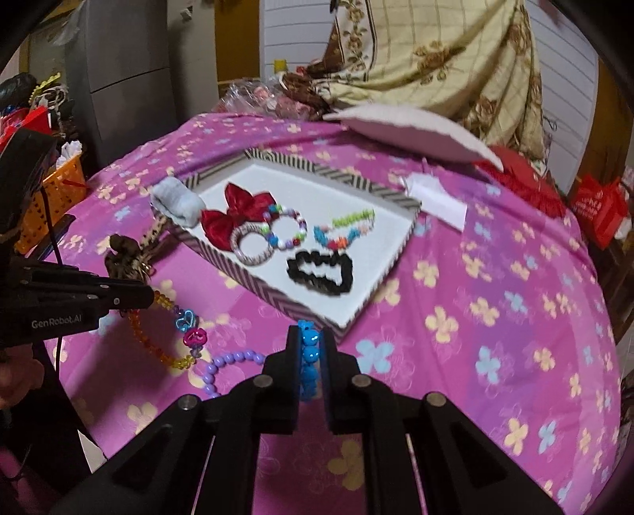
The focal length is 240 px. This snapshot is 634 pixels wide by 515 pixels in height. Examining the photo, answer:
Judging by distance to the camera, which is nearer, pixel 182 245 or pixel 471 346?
pixel 471 346

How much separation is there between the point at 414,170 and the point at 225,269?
446 mm

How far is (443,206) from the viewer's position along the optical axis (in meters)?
0.33

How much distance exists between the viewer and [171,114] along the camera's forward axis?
1.12 meters

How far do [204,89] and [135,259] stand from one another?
64.42 inches

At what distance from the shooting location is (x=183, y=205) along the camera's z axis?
0.30 metres

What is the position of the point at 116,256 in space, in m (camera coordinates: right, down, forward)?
(-0.229, -0.017, 0.227)

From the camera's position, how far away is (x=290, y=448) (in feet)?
0.48

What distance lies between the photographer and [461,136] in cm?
39.3

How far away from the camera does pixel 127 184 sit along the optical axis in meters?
0.40

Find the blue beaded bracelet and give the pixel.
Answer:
(307,356)

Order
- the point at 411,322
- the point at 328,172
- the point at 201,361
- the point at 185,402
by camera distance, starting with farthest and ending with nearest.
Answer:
the point at 328,172
the point at 411,322
the point at 201,361
the point at 185,402

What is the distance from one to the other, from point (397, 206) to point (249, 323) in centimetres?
25.4

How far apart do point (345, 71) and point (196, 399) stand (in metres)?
1.16

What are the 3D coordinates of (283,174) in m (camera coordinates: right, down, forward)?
(-0.040, -0.173, 0.410)

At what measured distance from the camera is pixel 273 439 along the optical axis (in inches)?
5.89

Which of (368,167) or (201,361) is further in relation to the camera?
(368,167)

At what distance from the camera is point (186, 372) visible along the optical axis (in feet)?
0.59
